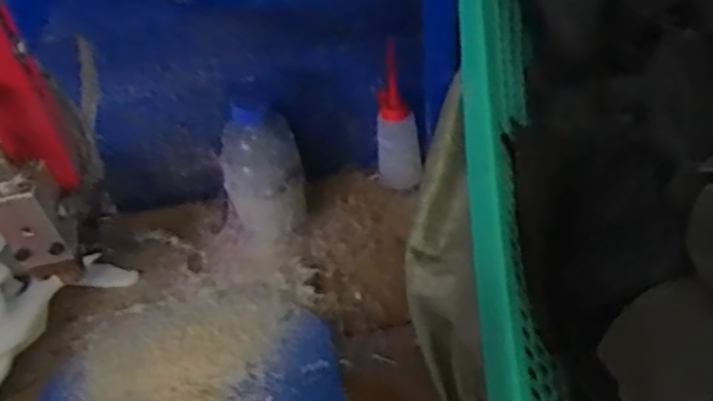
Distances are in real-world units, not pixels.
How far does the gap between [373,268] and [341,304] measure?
0.068 metres

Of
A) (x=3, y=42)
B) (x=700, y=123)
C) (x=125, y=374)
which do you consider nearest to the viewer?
(x=3, y=42)

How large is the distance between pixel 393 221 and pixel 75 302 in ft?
1.206

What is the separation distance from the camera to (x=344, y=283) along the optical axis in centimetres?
76.1

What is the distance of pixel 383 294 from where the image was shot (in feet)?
2.443

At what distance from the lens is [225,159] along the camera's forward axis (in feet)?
2.548

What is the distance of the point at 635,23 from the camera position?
2.061ft

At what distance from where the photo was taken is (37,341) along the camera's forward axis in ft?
2.406

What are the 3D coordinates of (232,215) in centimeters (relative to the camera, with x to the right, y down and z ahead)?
(-14.4, 1.7, 81.0)

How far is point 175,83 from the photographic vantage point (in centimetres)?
78.6

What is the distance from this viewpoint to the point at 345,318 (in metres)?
0.722

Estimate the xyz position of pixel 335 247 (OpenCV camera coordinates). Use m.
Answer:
(-0.024, 0.054, 0.805)

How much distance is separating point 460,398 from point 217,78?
1.442ft

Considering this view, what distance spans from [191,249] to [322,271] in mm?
170

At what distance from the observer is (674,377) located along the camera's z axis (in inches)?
16.51

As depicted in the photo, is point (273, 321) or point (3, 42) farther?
point (273, 321)

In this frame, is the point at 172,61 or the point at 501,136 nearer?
the point at 501,136

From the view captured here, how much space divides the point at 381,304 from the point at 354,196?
16.4cm

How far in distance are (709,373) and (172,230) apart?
1.960ft

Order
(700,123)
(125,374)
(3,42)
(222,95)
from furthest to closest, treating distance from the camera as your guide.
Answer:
(222,95) > (125,374) > (700,123) > (3,42)

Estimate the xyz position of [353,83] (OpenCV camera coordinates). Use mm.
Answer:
(-3, -136, 814)

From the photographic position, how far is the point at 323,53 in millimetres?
763

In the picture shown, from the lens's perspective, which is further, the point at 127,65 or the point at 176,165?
the point at 176,165
